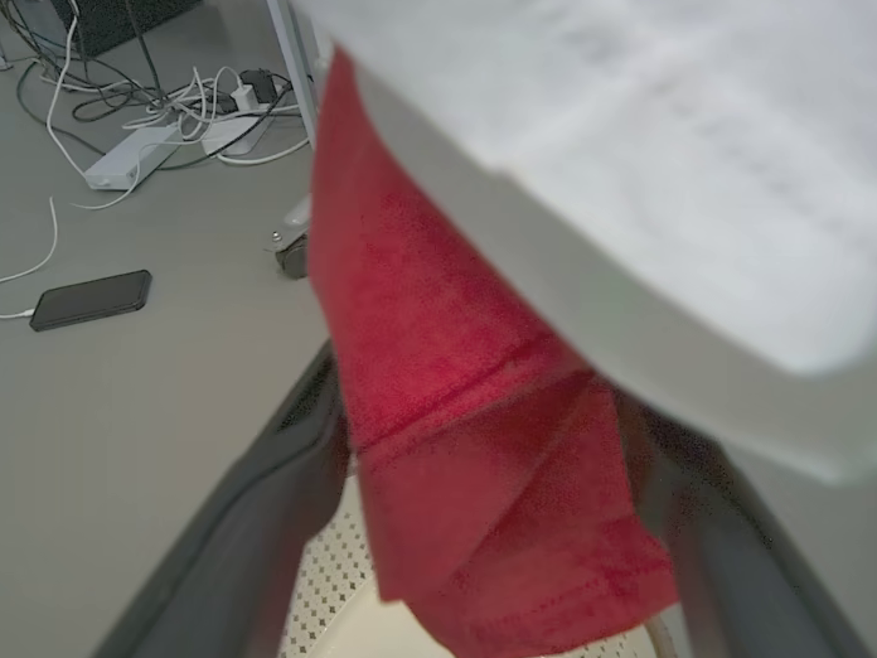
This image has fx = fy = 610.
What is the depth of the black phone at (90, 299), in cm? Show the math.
Actual size ≈ 17.1 cm
Opposite edges: (33, 312), (147, 288)
Size in the image = sqrt((147 - 33)^2 + (312 - 288)^2) = 116 px
Distance from the camera = focal length * actual size / size in the image = 610 * 17.1 / 116 = 89.9 cm
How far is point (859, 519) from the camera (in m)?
0.564
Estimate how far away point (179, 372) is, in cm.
77.5
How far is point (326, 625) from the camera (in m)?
0.518
